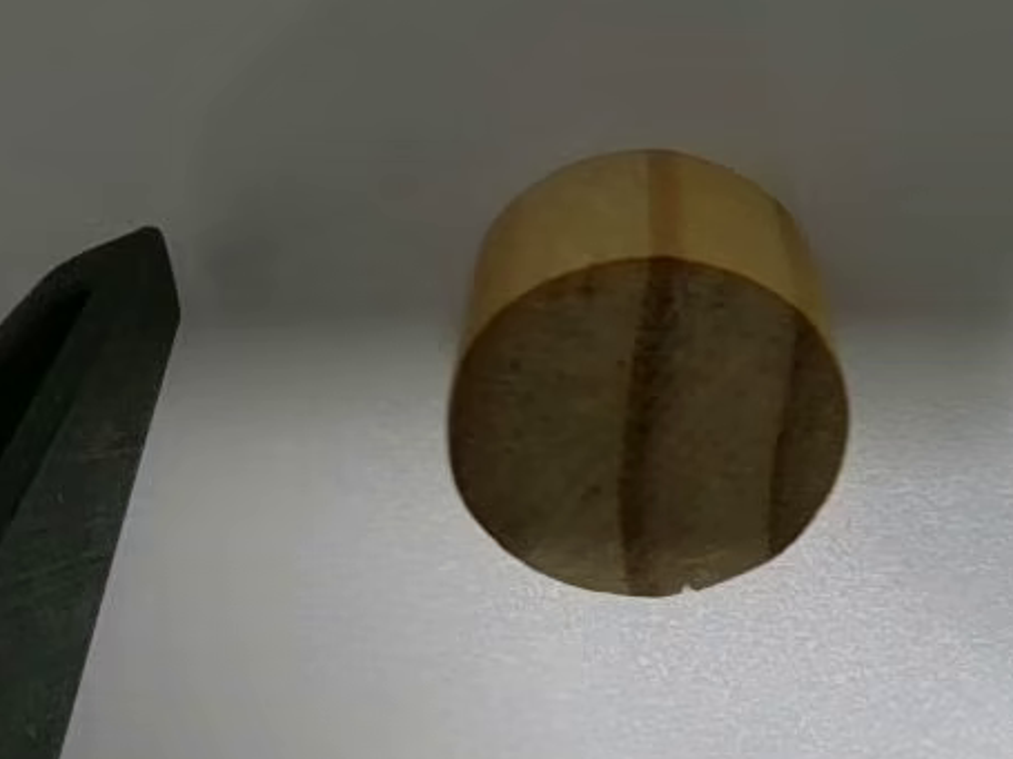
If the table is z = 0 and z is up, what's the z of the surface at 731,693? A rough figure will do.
0 mm

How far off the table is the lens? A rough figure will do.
123 mm

